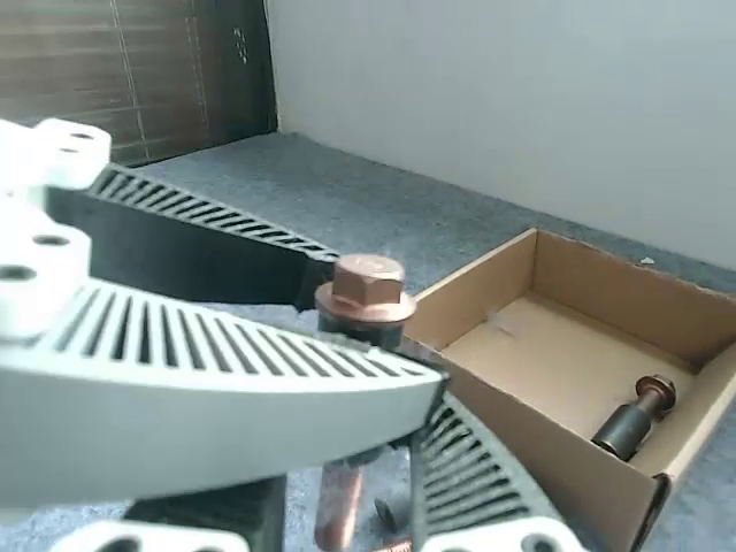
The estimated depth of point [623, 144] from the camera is 43.7 centimeters.
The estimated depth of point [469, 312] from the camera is 34.1 centimeters.
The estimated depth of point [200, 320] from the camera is 7.9 centimeters.
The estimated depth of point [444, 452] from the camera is 9.1 centimeters.
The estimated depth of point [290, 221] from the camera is 50.7 centimeters.
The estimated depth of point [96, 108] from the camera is 64.3 centimeters.
